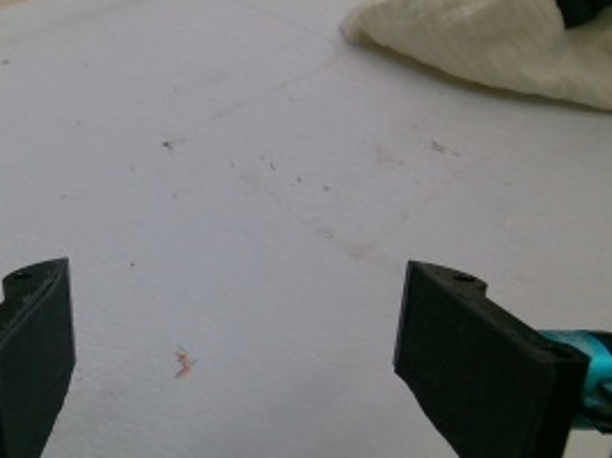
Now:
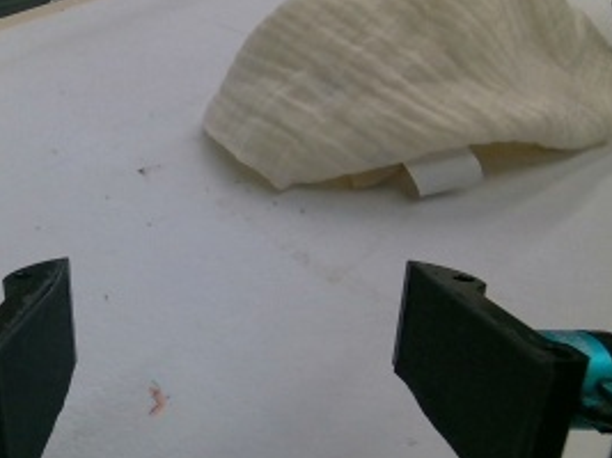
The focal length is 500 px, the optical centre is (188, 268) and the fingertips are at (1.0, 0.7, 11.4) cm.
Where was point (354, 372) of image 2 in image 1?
[378, 344]
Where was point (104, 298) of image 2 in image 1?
[130, 266]
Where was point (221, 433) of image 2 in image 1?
[245, 398]
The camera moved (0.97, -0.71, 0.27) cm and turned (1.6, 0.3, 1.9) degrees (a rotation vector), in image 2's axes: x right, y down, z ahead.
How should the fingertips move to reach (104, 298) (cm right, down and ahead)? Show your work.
Same point in image 1: (130, 266)
Lens distortion: small
With the camera's turn undone = (130, 266) rotated by (-1.6, -0.3, -1.9) degrees = (128, 282)
Shift in x = 128 − 104 = 24 px
Pixels from centre = 128 − 188 = -60 px
Depth = (focal length × move right − pixels from centre × move ahead) / shift = (500 × 0.97 − (-60) × 0.27) / 24 = (485 − (-16.2)) / 24 = 501.2 / 24 = 20.9 cm
Right of the camera = (x − centre x) × depth / focal length = (104 − 188) × 20.9 / 500 = -3.5 cm
Down from the camera = (y − centre y) × depth / focal length = (298 − 268) × 20.9 / 500 = 1.3 cm
Offset = (right, down, depth) − fingertips = (-3.5, 1.3, 20.9) − (1.0, 0.7, 11.4) = (-4.5, 0.6, 9.5) cm
Would the fingertips close on that exact spot? no
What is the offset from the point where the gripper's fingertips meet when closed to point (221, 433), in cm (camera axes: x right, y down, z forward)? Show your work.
Same point in image 1: (245, 398)
Lens distortion: small
With the camera's turn undone = (245, 398) rotated by (-1.6, -0.3, -1.9) degrees = (247, 411)
Shift in x = 247 − 221 = 26 px
Pixels from centre = 247 − 188 = 59 px
Depth = (focal length × move right − pixels from centre × move ahead) / shift = (500 × 0.97 − 59 × 0.27) / 26 = (485 − 15.93) / 26 = 469.07 / 26 = 18.0 cm
Right of the camera = (x − centre x) × depth / focal length = (221 − 188) × 18.0 / 500 = 1.2 cm
Down from the camera = (y − centre y) × depth / focal length = (433 − 268) × 18.0 / 500 = 5.9 cm
Offset = (right, down, depth) − fingertips = (1.2, 5.9, 18.0) − (1.0, 0.7, 11.4) = (0.2, 5.2, 6.6) cm
Would the fingertips close on that exact spot? no
